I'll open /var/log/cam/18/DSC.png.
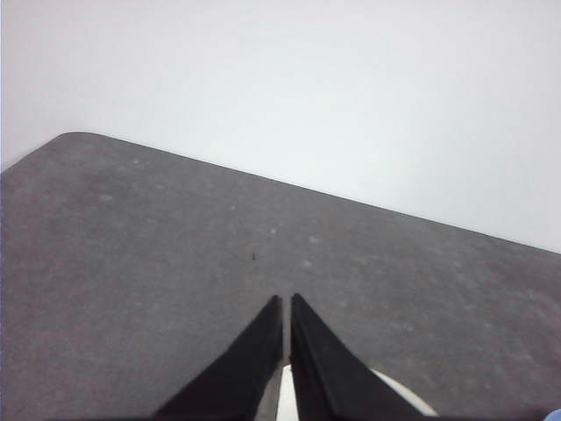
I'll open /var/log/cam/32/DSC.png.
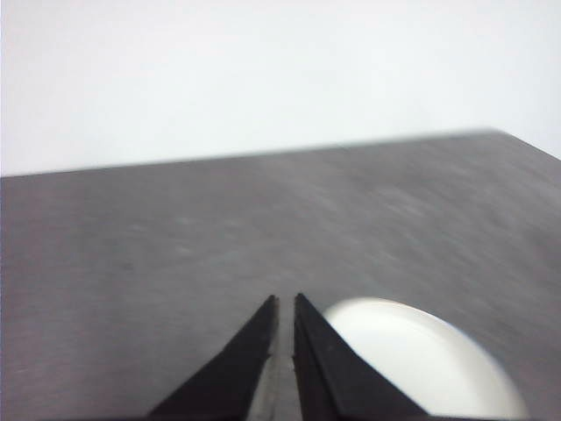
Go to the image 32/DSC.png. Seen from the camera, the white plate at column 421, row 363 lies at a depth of 444 millimetres.
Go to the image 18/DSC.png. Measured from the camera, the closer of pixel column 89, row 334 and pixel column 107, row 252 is pixel column 89, row 334.
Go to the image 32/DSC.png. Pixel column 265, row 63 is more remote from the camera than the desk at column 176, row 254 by 183 millimetres.
